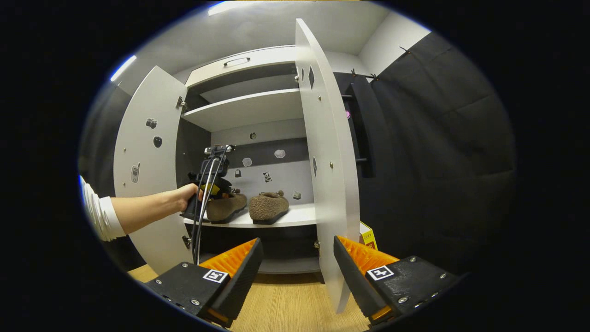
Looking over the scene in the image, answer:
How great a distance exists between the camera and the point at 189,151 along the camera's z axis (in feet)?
1.58

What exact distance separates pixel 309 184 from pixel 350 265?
58.4cm

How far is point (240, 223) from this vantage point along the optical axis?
0.39 metres

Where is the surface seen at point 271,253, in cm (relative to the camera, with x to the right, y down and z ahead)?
(-9.8, 37.9, 49.0)

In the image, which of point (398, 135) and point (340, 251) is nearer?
point (340, 251)

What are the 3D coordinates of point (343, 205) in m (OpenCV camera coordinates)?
(0.047, 0.041, 0.138)

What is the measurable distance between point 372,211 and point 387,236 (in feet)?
0.84

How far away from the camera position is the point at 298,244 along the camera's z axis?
22.29 inches

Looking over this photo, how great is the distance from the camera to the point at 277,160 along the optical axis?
66.9 cm

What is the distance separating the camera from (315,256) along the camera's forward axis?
44.7cm

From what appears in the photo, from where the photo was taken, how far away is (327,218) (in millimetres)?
222

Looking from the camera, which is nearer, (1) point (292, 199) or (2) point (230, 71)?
(2) point (230, 71)

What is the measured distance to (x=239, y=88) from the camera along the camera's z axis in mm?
537

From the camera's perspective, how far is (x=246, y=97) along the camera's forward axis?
41.3cm

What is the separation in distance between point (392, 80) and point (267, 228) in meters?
1.36

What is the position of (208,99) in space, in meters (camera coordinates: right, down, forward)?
(-0.443, -0.403, 0.562)

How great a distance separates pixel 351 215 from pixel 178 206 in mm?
361

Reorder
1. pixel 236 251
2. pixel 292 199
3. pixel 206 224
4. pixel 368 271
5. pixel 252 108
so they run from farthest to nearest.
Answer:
1. pixel 292 199
2. pixel 252 108
3. pixel 206 224
4. pixel 236 251
5. pixel 368 271

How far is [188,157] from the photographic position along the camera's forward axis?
47.8 cm

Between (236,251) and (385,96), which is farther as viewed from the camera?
(385,96)

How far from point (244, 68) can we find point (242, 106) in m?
0.18

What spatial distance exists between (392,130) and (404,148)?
169 mm

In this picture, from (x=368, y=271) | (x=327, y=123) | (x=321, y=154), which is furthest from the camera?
(x=321, y=154)
